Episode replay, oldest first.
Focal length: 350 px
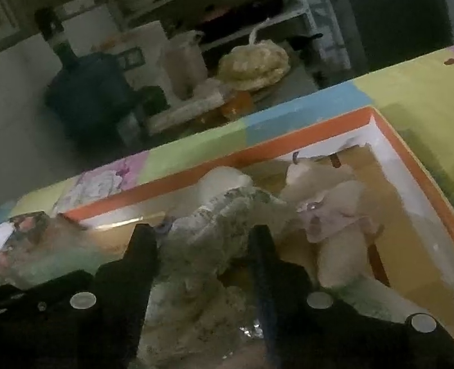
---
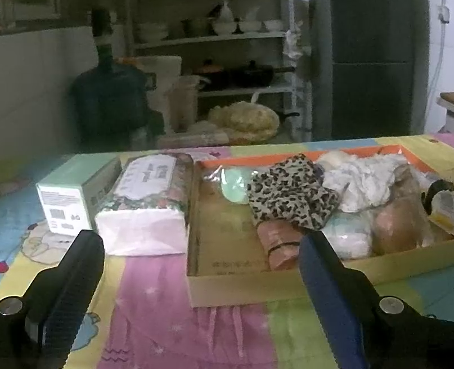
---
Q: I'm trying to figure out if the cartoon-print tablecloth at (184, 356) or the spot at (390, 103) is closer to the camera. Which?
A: cartoon-print tablecloth at (184, 356)
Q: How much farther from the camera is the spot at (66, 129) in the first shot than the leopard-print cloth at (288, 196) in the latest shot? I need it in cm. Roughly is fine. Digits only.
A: 71
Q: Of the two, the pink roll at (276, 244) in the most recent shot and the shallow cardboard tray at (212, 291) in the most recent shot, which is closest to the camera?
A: shallow cardboard tray
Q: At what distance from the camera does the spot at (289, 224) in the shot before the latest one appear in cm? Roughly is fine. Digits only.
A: 16
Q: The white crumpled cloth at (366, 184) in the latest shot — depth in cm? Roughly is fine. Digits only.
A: 31
